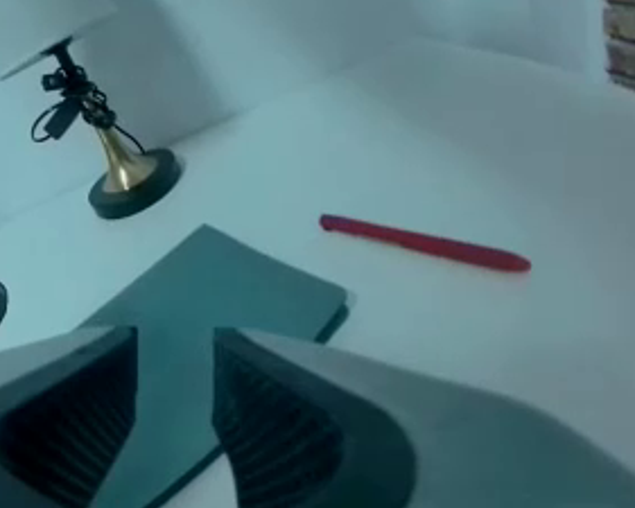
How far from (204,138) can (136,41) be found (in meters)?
0.179

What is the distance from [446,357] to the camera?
0.202 metres

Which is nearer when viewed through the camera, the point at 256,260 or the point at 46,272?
the point at 256,260

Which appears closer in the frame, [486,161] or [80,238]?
[486,161]

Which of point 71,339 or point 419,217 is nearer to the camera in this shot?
point 71,339

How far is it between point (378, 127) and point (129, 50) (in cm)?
35.4

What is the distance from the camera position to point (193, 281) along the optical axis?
0.256m

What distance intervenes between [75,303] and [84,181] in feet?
0.941

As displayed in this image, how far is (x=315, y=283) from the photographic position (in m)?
0.243

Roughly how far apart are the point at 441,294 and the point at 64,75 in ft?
1.334

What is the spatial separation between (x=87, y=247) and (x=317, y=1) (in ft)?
1.589

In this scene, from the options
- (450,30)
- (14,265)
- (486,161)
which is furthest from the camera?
(450,30)

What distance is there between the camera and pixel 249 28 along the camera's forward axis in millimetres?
425

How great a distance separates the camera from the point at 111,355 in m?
0.086

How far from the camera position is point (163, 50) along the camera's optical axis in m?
0.390

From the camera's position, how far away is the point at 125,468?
16.6cm

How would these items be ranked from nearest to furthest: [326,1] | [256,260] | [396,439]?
[396,439] < [256,260] < [326,1]

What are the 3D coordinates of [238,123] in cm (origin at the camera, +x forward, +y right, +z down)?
(47.3, -10.8, -19.1)

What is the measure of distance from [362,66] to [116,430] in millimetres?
558

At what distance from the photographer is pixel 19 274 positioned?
31.4 cm

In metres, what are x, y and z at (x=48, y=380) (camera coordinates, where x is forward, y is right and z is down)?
(0.058, -0.052, 0.031)

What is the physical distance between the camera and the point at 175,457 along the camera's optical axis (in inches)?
6.75

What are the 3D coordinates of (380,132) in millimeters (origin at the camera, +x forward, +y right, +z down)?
(367, 72, -125)
